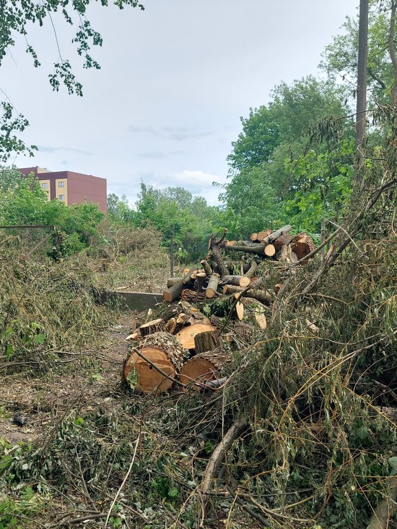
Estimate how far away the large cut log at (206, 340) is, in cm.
488.7
